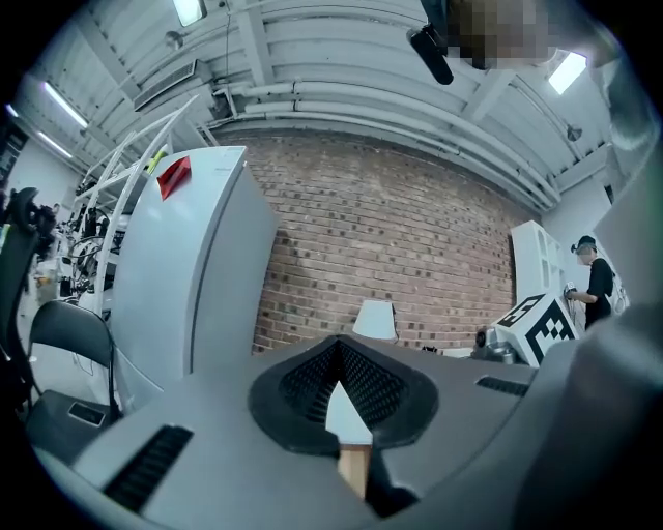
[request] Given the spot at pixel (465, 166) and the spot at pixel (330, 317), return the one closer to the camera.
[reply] The spot at pixel (330, 317)
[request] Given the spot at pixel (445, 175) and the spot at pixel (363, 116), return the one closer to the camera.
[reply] The spot at pixel (363, 116)
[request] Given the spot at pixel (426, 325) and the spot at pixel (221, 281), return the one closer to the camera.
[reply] The spot at pixel (221, 281)
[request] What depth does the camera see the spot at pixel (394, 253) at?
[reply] 101.4 cm
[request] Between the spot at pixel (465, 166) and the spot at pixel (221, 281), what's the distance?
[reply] 229.1 cm
